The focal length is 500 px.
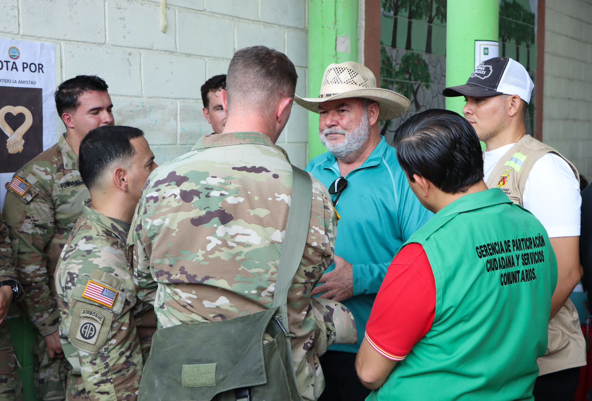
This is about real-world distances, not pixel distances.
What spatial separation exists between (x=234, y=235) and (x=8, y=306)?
135 centimetres

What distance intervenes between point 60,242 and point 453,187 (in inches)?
80.4

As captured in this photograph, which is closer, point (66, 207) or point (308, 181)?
point (308, 181)

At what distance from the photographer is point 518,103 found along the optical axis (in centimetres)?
212

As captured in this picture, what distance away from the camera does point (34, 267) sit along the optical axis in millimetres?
2453

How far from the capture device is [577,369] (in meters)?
1.89

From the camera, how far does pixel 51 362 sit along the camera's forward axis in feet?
8.39

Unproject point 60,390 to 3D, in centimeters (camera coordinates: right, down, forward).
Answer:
(-121, 98, 259)

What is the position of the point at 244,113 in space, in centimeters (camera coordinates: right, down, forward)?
(-17, -28, 161)

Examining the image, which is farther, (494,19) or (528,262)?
(494,19)

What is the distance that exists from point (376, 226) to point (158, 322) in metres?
1.11

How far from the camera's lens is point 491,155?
2133mm

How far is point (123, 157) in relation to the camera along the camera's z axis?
1.93 meters

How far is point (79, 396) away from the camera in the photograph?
70.6 inches

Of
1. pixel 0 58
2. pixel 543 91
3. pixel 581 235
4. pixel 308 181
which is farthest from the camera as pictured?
pixel 543 91

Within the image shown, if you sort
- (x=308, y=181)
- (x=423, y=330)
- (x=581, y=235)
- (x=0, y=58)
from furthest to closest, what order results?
(x=0, y=58) → (x=581, y=235) → (x=308, y=181) → (x=423, y=330)

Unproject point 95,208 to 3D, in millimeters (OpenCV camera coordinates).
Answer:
(-764, 29, 1923)

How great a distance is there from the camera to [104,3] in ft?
9.13

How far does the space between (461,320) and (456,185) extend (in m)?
0.36

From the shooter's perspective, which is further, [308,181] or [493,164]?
[493,164]

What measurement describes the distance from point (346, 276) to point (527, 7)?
5.19 m

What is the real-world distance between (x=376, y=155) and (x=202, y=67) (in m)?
1.46

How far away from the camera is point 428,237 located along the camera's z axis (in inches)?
50.8
